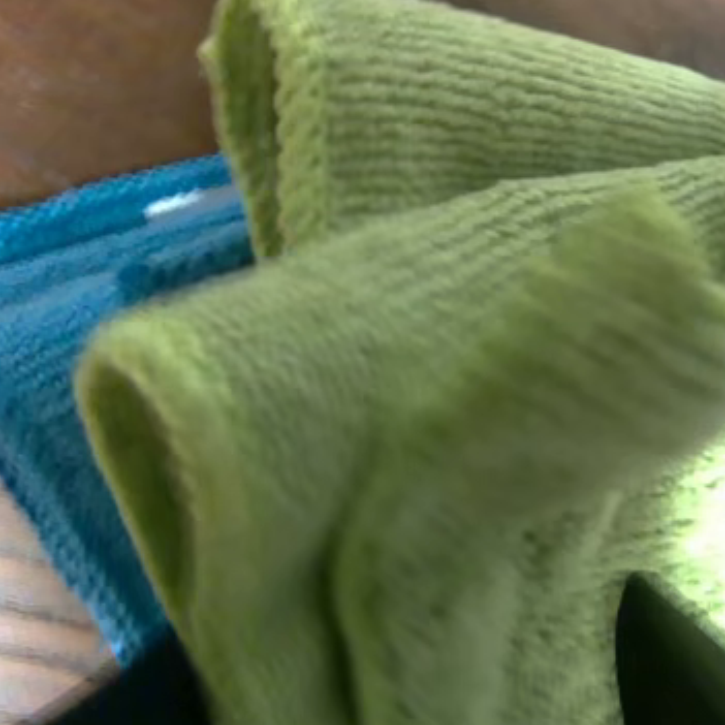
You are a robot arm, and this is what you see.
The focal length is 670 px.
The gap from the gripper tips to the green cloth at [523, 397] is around 0.04 m.
